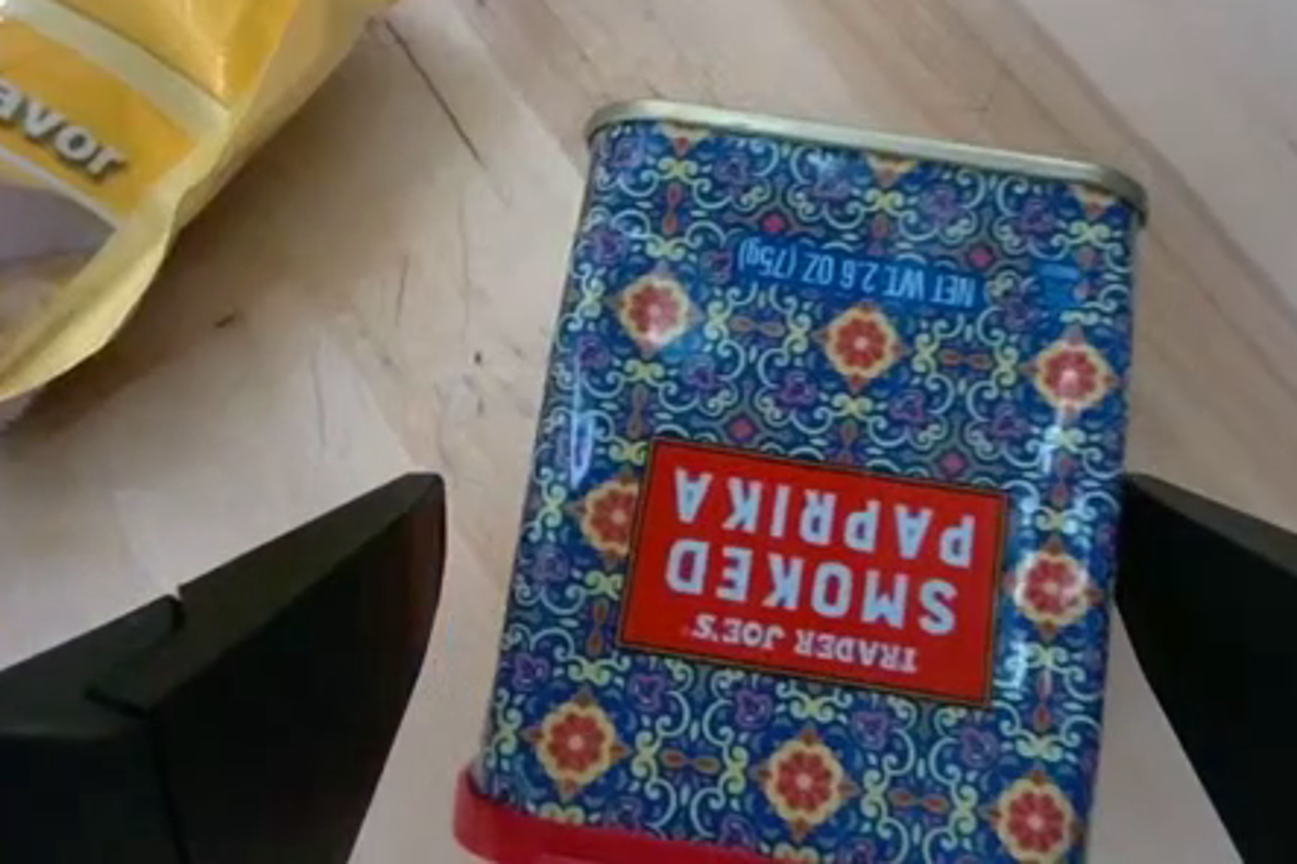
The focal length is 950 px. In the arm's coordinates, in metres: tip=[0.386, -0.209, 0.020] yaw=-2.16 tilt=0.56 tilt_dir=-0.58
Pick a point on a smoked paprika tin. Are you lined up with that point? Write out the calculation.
Smoked paprika tin: at (835, 484)
Going straight down, the gripper lands at: (784, 510)
Offset right in the picture ≈ 0.005 m
Offset up in the picture ≈ 0.002 m
Picture right, in the arm's axes = (cos(yaw), sin(yaw)) = (cos(-2.16), sin(-2.16)) = (-0.556, -0.831)
Picture up, in the arm's axes = (-sin(yaw), cos(yaw)) = (0.831, -0.556)
Move = offset right × picture right + offset up × picture up = 0.005 × (-0.556, -0.831) + 0.002 × (0.831, -0.556) = (-0.001, -0.005) m
New position = tip + move = (0.386, -0.209) + (-0.001, -0.005) = (0.385, -0.214) m
Distance to move = √((-0.001)² + (-0.005)²) = 0.005 m
Lined up (within 0.02 m)? 0.005 < 0.02, so yes
